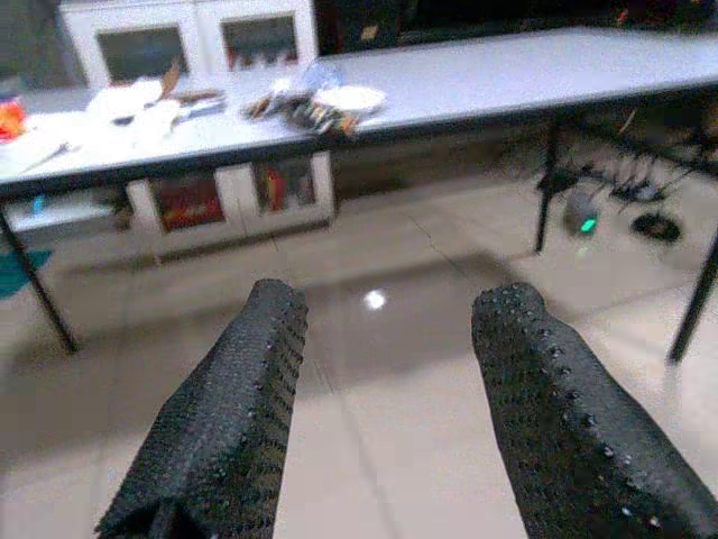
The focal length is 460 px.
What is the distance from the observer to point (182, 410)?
0.062m

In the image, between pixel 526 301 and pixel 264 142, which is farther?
pixel 264 142

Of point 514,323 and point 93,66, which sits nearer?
point 514,323

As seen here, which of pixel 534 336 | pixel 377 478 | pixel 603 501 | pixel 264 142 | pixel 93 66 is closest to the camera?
pixel 603 501

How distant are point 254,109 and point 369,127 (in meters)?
0.208

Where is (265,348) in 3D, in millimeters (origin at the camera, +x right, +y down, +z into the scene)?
(-15, 14, 74)

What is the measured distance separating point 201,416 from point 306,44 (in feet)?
5.311

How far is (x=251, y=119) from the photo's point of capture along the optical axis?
68.2 centimetres

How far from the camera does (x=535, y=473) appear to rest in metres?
0.074

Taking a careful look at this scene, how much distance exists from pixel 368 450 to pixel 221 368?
0.997m

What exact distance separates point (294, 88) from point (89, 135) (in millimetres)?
304

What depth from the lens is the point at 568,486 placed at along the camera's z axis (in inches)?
2.52

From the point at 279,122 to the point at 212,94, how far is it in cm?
18.0

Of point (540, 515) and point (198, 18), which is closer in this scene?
point (540, 515)

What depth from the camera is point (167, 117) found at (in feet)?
2.178

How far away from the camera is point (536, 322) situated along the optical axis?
0.268 feet

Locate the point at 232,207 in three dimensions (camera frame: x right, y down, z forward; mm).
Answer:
(-443, -202, 1618)

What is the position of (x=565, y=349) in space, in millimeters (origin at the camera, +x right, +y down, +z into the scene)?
(34, 14, 74)

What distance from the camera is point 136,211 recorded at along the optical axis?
153.1 centimetres

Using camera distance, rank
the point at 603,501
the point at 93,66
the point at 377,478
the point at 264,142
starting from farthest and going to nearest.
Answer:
the point at 93,66
the point at 377,478
the point at 264,142
the point at 603,501

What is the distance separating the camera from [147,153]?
0.584 metres

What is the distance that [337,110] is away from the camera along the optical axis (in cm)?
58.5

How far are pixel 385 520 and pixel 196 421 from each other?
922 mm
